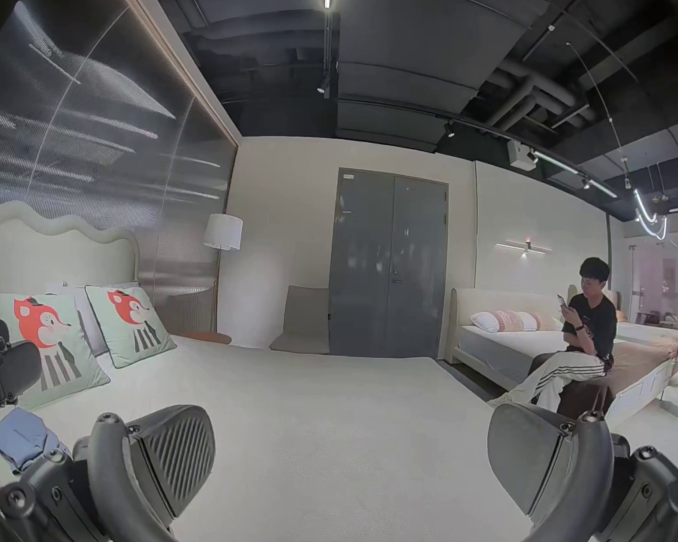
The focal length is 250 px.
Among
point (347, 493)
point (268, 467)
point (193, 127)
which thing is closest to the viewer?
point (347, 493)

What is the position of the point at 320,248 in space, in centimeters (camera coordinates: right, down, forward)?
(-21.4, -26.6, 295.3)

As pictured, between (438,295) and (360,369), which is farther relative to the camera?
(438,295)

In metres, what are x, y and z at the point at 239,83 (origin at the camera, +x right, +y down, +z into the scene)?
(-1.527, -2.833, 2.933)

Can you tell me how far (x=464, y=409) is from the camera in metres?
0.724

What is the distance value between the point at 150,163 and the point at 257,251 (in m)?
1.630

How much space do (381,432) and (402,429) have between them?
0.221 ft

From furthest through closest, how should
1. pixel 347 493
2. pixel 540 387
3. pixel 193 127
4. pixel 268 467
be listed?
pixel 193 127 > pixel 540 387 > pixel 268 467 > pixel 347 493

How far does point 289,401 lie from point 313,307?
1.406 m

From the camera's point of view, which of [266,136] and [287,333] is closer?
[287,333]

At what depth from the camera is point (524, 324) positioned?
7.757ft

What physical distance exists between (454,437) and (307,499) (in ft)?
1.470

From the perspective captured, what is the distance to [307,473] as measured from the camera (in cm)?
42.1

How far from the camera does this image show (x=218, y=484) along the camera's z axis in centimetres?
34.1

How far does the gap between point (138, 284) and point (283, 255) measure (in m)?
1.783

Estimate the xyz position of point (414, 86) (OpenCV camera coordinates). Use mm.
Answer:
(685, -1762, 1900)

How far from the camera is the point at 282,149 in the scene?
9.838 feet

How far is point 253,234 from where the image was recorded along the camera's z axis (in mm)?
2917

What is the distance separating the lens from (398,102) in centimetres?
218.4

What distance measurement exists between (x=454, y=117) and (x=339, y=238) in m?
1.925

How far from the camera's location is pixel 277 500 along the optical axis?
1.081 ft

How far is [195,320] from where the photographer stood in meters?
2.356

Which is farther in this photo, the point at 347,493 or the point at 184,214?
the point at 184,214
